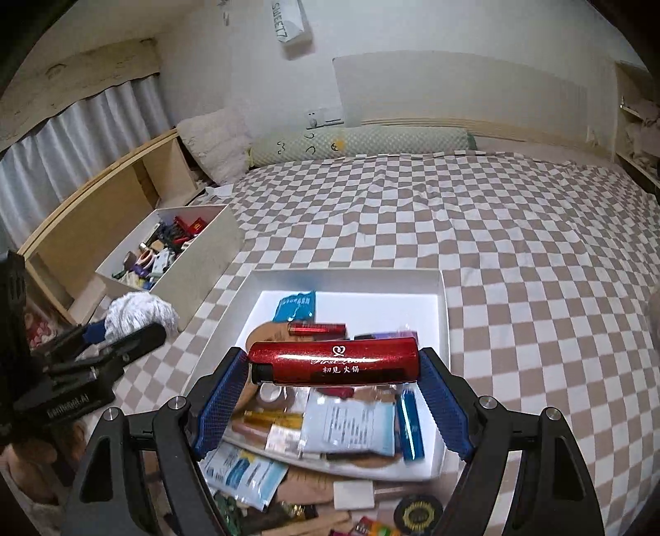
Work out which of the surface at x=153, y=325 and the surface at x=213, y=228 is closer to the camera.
The surface at x=153, y=325
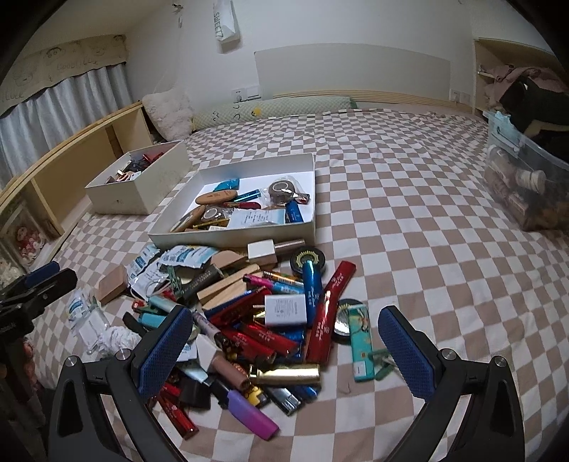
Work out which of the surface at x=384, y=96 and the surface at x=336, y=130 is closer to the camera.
The surface at x=336, y=130
